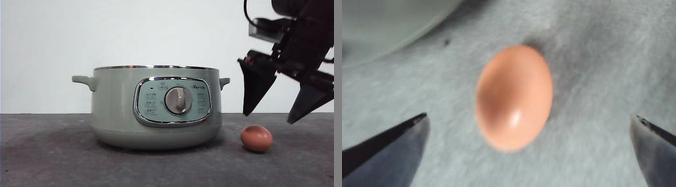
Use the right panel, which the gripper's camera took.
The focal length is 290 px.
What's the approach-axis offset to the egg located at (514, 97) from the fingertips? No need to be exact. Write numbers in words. One inch.
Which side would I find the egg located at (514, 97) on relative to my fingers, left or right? Left.
